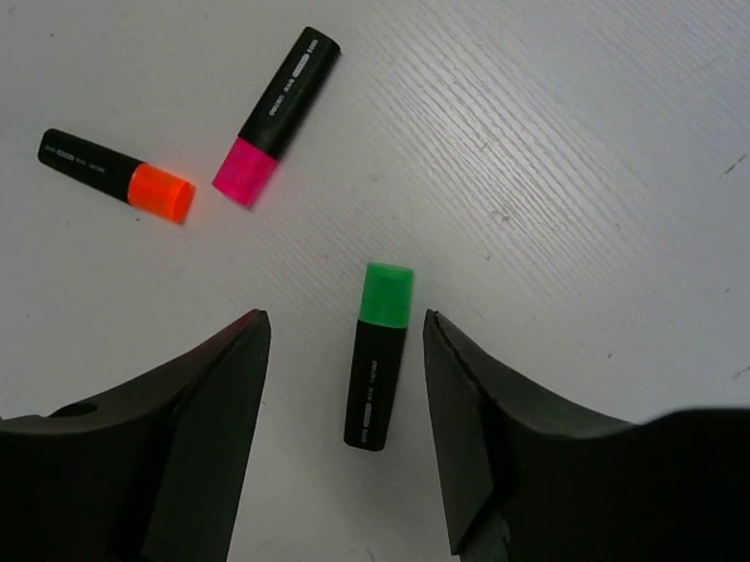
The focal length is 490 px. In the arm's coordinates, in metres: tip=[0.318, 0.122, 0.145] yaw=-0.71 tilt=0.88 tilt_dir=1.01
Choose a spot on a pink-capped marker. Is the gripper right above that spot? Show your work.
Pink-capped marker: at (274, 121)
Spot straight below the gripper: (395, 294)
Error right in the picture: about -0.068 m
Error up in the picture: about 0.096 m
Picture right, in the arm's axes = (cos(yaw), sin(yaw)) = (cos(-0.71), sin(-0.71)) = (0.758, -0.652)
Picture up, in the arm's axes = (-sin(yaw), cos(yaw)) = (0.652, 0.758)
Move = error right * picture right + error up * picture up = -0.068 * (0.758, -0.652) + 0.096 * (0.652, 0.758) = (0.011, 0.117) m
New position = tip + move = (0.318, 0.122) + (0.011, 0.117) = (0.329, 0.239) m
Distance to move = sqrt(0.011^2 + 0.117^2) = 0.118 m
Lined up (within 0.02 m)? 0.118 >= 0.02, so no
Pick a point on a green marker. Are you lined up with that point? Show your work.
Green marker: at (386, 284)
Spot straight below the gripper: (395, 294)
Error right in the picture: about -0.005 m
Error up in the picture: about 0.005 m
Picture right, in the arm's axes = (cos(yaw), sin(yaw)) = (cos(-0.71), sin(-0.71)) = (0.758, -0.652)
Picture up, in the arm's axes = (-sin(yaw), cos(yaw)) = (0.652, 0.758)
Move = error right * picture right + error up * picture up = -0.005 * (0.758, -0.652) + 0.005 * (0.652, 0.758) = (-0.001, 0.007) m
New position = tip + move = (0.318, 0.122) + (-0.001, 0.007) = (0.317, 0.129) m
Distance to move = sqrt((-0.001)^2 + 0.007^2) = 0.007 m
Lined up (within 0.02 m)? 0.007 < 0.02, so yes
